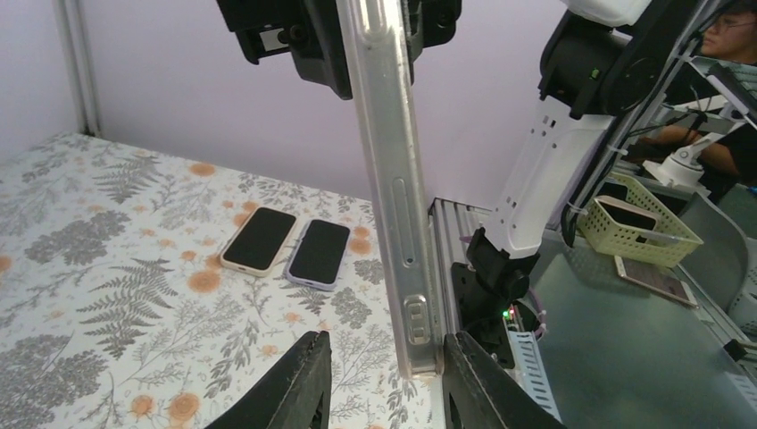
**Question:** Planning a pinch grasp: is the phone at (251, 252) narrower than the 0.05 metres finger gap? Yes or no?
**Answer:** no

